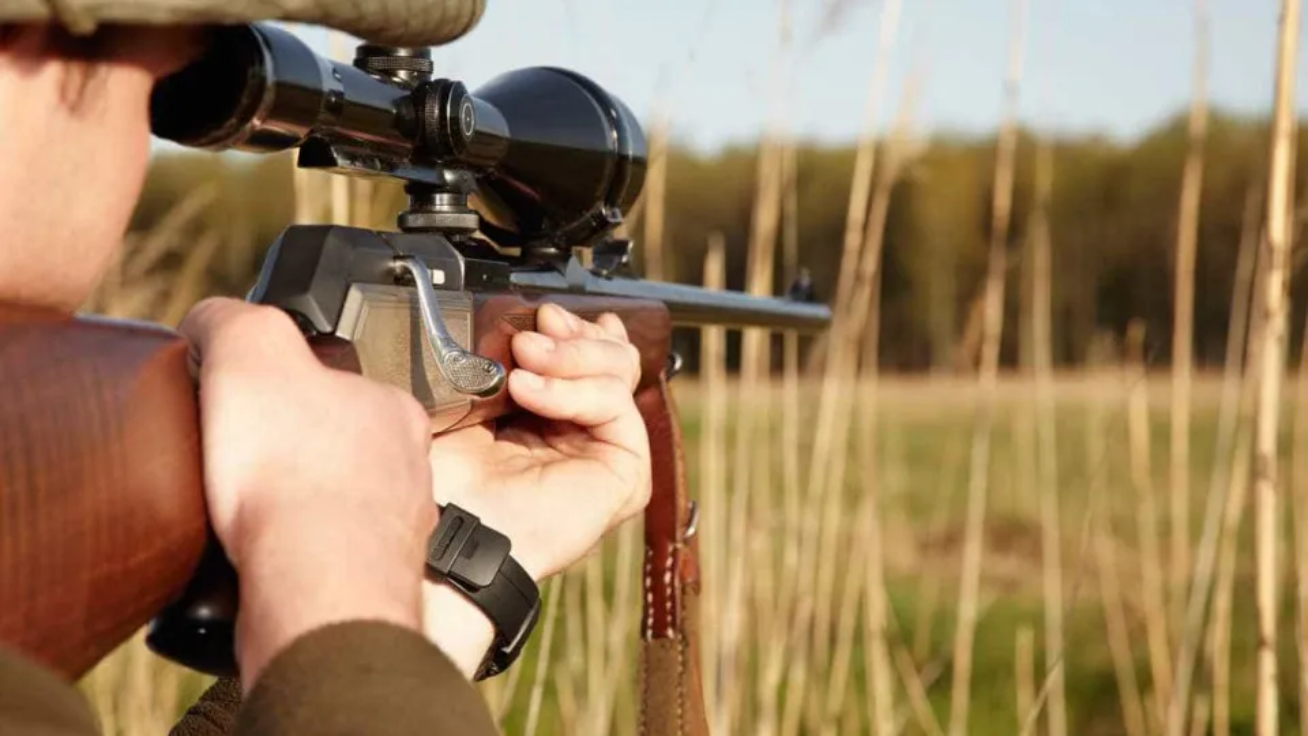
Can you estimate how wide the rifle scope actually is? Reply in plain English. The rifle scope has a width of 7.3 cm.
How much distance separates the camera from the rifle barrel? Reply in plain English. From the lens, the rifle barrel is about 135.8 cm away.
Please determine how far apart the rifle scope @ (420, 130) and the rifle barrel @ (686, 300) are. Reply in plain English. The estimated distance from the rifle barrel @ (686, 300) to the rifle scope @ (420, 130) is 32.4 cm.
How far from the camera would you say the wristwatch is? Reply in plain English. Along the camera's viewing axis, the wristwatch is 104.8 cm out.
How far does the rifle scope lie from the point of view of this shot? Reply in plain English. The camera is separated from the rifle scope by 106.2 cm.
